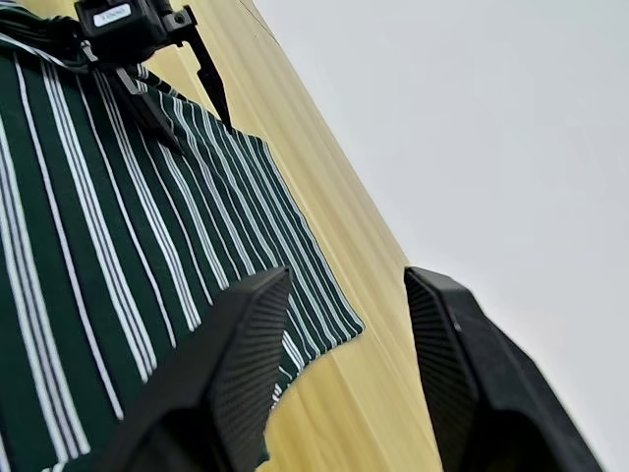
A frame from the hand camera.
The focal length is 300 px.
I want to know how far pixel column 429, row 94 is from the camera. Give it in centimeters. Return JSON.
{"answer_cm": 65.1}

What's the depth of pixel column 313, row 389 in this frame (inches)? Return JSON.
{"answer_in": 10.6}

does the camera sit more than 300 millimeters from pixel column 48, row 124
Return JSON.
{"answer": false}

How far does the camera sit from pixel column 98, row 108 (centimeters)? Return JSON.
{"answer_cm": 22.9}

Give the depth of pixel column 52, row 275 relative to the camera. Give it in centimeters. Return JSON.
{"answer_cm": 15.7}

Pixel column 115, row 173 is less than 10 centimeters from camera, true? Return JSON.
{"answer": false}

